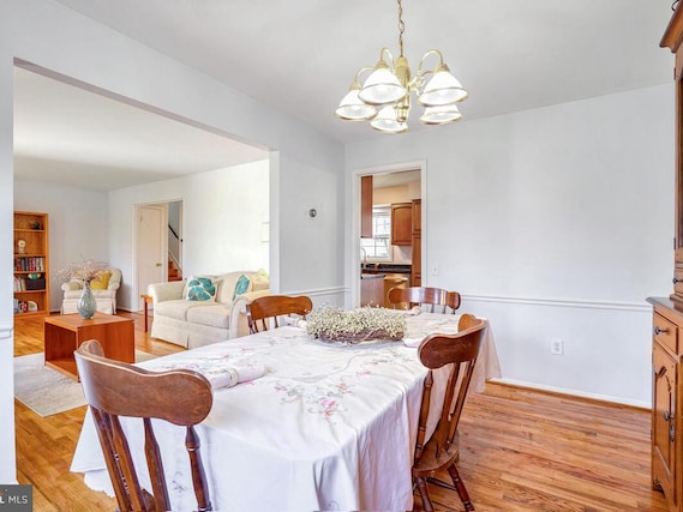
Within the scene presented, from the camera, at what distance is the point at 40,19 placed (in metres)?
1.72

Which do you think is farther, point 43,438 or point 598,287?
point 598,287

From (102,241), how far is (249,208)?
399cm

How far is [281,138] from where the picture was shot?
10.5ft

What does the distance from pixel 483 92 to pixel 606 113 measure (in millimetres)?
947

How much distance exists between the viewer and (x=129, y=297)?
22.6 feet

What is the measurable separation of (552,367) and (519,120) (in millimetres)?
2062

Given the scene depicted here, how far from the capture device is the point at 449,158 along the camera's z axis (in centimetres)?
349

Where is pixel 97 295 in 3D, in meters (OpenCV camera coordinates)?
(-4.15, 0.67, 6.25)

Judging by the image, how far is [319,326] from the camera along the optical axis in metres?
1.62

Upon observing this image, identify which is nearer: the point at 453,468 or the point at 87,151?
the point at 453,468

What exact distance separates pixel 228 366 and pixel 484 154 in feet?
9.59

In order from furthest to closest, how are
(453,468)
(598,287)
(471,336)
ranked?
(598,287)
(453,468)
(471,336)

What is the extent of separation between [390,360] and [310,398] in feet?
1.43

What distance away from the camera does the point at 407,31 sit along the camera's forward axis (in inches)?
80.5

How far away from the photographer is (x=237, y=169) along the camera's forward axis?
553cm

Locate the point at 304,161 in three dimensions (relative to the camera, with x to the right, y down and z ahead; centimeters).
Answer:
(-35, -89, 350)

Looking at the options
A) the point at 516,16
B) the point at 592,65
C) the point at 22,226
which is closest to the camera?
the point at 516,16

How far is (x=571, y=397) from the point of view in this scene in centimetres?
295

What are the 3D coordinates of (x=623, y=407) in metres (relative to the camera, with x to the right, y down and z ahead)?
(2.08, 1.12, 2.79)

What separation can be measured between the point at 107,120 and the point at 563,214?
4082mm

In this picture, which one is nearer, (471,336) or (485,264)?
(471,336)

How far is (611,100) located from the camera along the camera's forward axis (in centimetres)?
283
